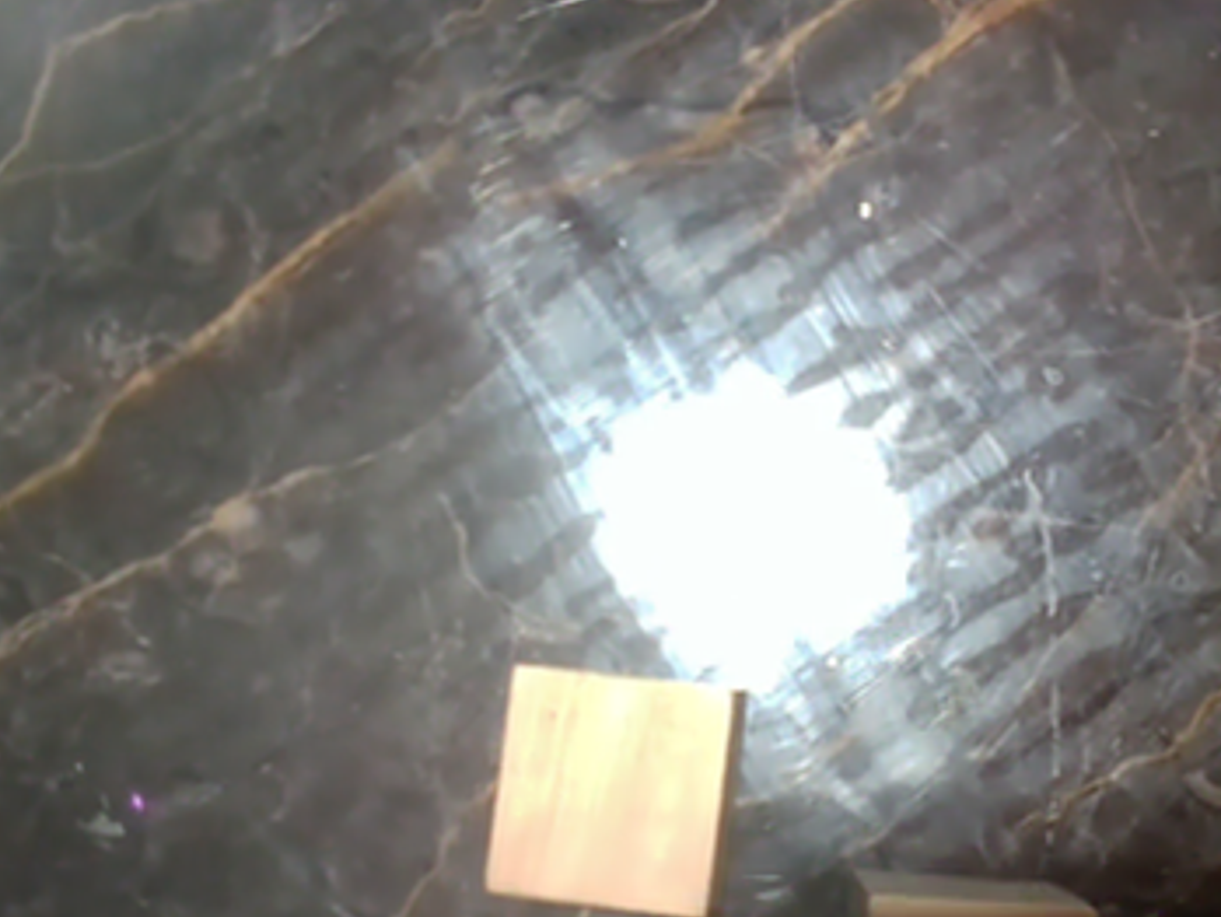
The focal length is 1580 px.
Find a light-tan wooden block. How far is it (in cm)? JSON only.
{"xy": [617, 740], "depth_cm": 20.4}
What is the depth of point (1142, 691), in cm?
22.9
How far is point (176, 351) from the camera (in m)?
0.240
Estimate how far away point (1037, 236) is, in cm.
23.3
